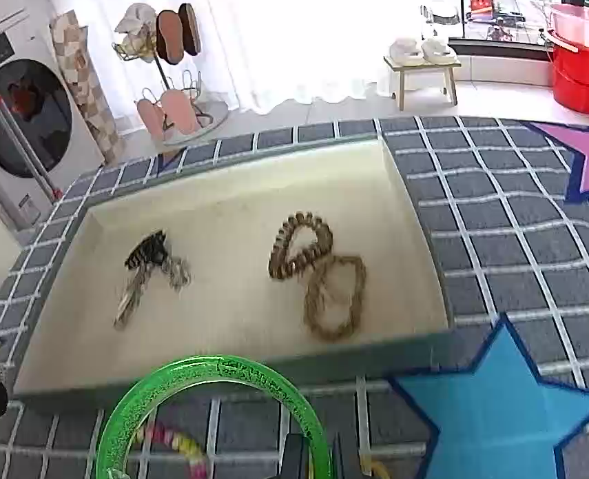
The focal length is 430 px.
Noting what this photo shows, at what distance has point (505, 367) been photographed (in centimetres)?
21.0

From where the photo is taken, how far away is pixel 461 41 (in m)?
1.673

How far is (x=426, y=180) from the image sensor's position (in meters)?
0.351

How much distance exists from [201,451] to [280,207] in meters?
0.207

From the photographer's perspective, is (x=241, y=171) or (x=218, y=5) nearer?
(x=241, y=171)

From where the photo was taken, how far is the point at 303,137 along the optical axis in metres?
0.440

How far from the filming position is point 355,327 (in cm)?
24.8

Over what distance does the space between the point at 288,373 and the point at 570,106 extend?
1.896 meters

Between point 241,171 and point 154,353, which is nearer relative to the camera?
point 154,353

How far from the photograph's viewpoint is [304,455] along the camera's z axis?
0.318 feet

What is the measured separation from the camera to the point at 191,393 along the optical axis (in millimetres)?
241

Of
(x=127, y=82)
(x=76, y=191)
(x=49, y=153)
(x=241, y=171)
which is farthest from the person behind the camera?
(x=127, y=82)

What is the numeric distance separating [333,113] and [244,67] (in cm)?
45.8

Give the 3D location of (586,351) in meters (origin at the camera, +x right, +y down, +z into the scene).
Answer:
(0.175, 0.057, 0.204)

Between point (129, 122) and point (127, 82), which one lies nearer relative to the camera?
point (127, 82)

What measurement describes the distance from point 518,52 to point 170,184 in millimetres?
1889

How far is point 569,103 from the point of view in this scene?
4.948 feet

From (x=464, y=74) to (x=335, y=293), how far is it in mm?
1875

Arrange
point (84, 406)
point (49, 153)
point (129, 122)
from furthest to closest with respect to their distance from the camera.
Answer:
1. point (129, 122)
2. point (49, 153)
3. point (84, 406)

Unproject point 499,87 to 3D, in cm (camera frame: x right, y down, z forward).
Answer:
(91.3, -75.7, 172.4)

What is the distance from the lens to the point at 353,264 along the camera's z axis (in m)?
0.286

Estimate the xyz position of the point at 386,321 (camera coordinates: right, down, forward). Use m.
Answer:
(0.056, 0.049, 0.248)

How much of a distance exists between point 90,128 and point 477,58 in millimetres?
1767
